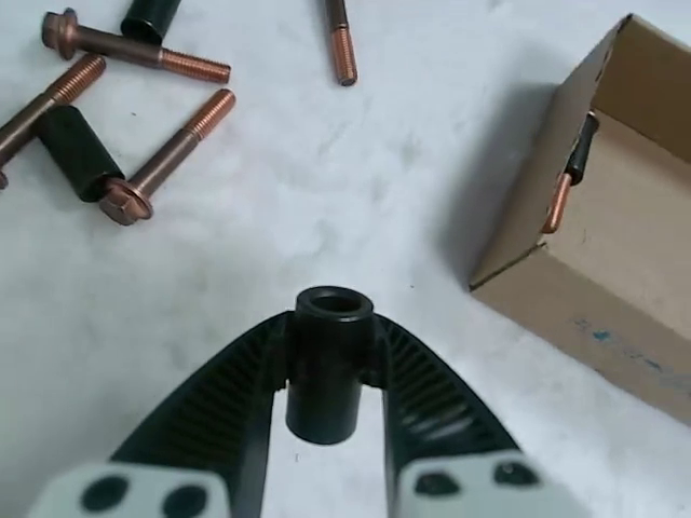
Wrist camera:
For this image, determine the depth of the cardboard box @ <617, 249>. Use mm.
232 millimeters.

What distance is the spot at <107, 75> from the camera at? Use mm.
209 millimeters.

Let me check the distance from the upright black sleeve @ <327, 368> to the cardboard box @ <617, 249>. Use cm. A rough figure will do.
18 centimeters.

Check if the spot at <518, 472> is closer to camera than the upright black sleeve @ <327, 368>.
Yes.

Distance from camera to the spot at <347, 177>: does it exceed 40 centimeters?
No.

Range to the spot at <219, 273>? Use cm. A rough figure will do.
19 centimeters.

